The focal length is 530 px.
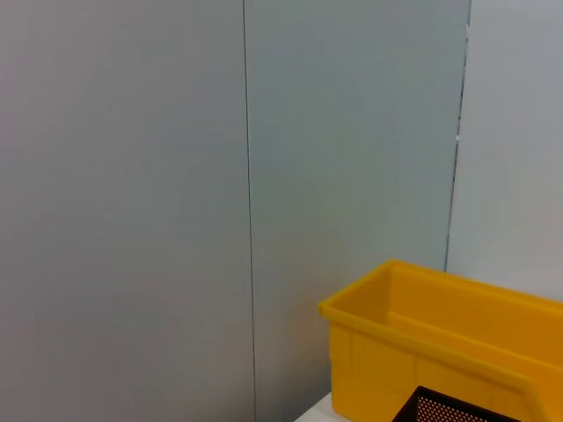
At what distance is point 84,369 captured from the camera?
0.383 m

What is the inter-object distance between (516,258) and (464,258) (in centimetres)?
7.2

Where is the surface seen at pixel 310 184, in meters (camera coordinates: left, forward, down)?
(-0.035, 0.531, -0.029)

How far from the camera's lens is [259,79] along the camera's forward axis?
1.472ft

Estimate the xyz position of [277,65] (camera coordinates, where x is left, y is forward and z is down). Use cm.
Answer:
(-0.2, 46.2, -12.7)

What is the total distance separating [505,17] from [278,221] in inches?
16.49

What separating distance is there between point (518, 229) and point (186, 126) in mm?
530

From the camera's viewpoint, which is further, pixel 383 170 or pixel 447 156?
pixel 447 156

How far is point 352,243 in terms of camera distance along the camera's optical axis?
0.611m

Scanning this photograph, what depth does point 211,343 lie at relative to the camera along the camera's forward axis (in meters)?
0.473

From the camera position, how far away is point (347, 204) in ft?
1.920

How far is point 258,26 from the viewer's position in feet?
1.431

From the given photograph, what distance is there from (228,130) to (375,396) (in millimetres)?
270

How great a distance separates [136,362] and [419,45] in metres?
0.464

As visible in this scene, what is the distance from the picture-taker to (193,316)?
0.450 m

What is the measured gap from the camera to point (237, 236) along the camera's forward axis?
469mm

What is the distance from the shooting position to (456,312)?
1.783 feet

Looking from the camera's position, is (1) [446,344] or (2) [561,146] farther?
(2) [561,146]

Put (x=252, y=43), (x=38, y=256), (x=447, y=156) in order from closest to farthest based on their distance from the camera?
1. (x=38, y=256)
2. (x=252, y=43)
3. (x=447, y=156)

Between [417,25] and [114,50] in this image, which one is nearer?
[114,50]

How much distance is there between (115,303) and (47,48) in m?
0.179

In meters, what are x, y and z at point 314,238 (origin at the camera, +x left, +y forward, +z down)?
(-0.041, 0.554, 0.026)

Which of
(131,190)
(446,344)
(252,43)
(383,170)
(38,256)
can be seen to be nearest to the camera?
(38,256)
